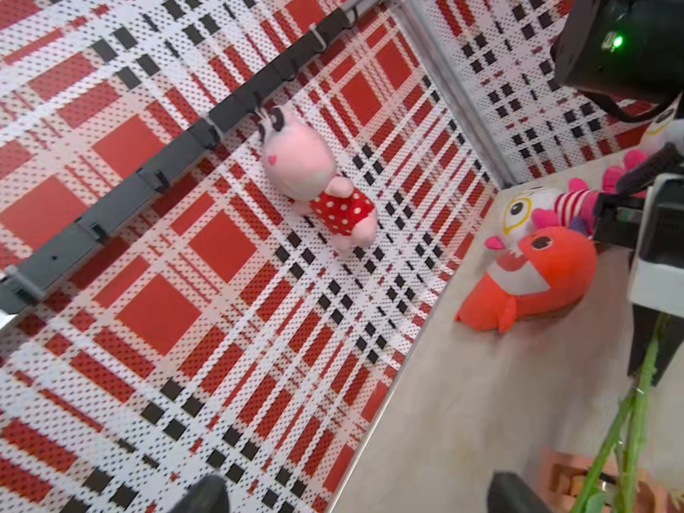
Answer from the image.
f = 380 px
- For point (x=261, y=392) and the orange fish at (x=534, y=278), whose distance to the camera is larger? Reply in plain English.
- It's point (x=261, y=392).
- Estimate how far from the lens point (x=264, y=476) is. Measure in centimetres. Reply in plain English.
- Estimated at 52.4 centimetres.
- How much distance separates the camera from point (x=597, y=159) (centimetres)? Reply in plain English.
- 69.4 centimetres.
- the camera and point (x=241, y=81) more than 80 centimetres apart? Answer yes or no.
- no
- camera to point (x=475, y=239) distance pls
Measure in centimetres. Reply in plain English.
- Around 77.1 centimetres.
